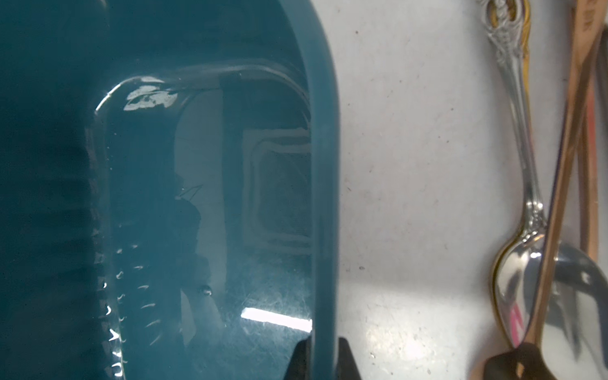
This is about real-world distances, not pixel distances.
The point at (86, 363) and the point at (40, 222) sit about 76 mm from each other.
Measured point to point, the point at (157, 344) and the point at (371, 59) are 176 mm apart.
The point at (157, 344) sits deeper in the scene than the point at (578, 162), by 61 mm.
Of the point at (545, 57) and the point at (40, 222), the one farther from the camera is the point at (40, 222).
The photo places the point at (86, 363) at a depth of 156 mm.
The z-distance from the camera to the point at (371, 59) is 116 mm.
